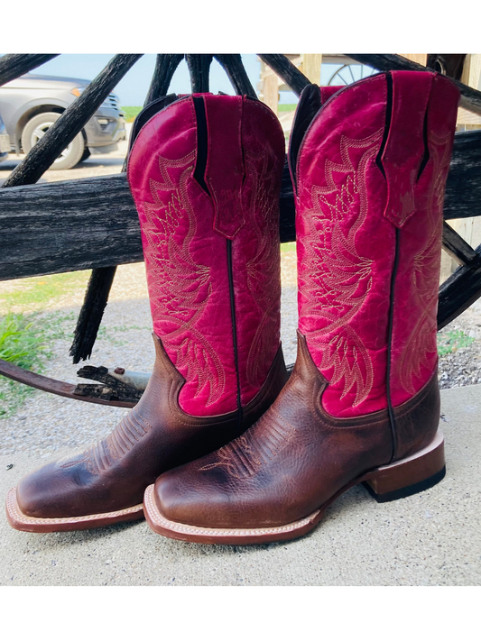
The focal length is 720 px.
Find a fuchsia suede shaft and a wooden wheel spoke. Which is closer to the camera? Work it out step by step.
Fuchsia suede shaft: at (367, 236), depth ≈ 52.2 cm
Wooden wheel spoke: at (107, 272), depth ≈ 83.9 cm
Compare the depths: 52.2 < 83.9
Closer: fuchsia suede shaft
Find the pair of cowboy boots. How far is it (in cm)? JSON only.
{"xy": [231, 316], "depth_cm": 58.1}
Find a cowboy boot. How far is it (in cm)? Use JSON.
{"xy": [343, 324], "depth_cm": 54.6}
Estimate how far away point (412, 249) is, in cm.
53.8
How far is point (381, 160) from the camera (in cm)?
50.5
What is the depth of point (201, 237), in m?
0.554
